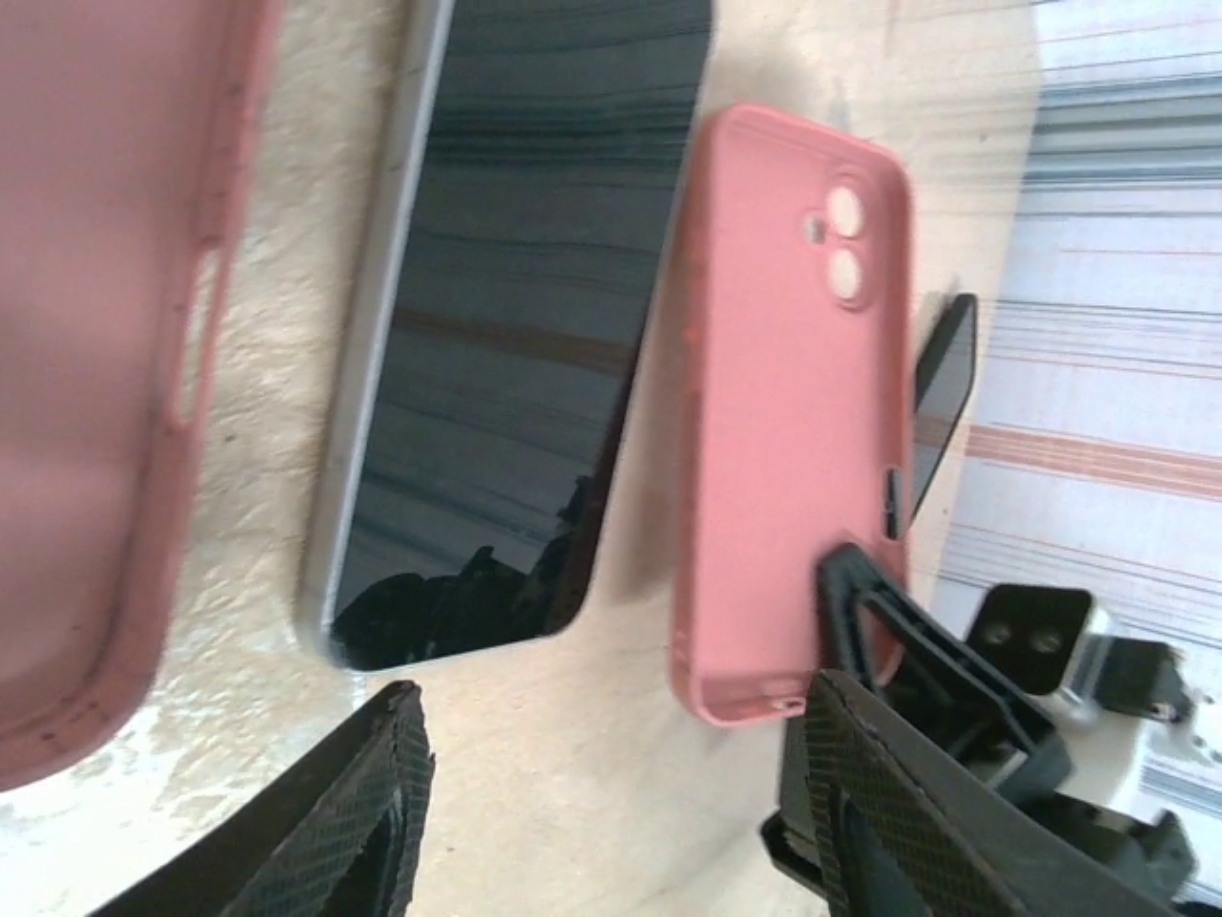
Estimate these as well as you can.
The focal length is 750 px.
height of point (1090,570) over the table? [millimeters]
95
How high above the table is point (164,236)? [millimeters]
0
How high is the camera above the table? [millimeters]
100
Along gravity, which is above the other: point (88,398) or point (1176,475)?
point (1176,475)
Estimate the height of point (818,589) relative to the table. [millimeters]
41
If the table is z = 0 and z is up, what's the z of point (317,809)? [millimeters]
48
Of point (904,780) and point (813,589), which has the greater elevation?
point (904,780)
